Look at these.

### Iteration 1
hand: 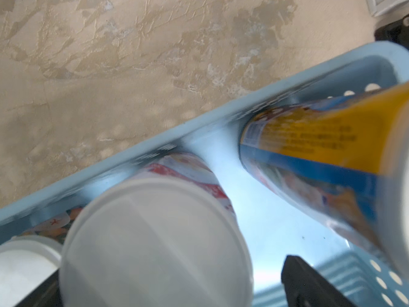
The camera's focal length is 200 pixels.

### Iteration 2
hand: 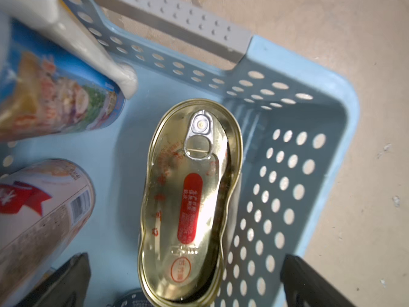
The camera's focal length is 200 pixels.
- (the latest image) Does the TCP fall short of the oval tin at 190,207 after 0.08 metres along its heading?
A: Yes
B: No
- B
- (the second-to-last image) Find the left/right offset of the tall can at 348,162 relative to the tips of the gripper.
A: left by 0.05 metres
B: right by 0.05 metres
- B
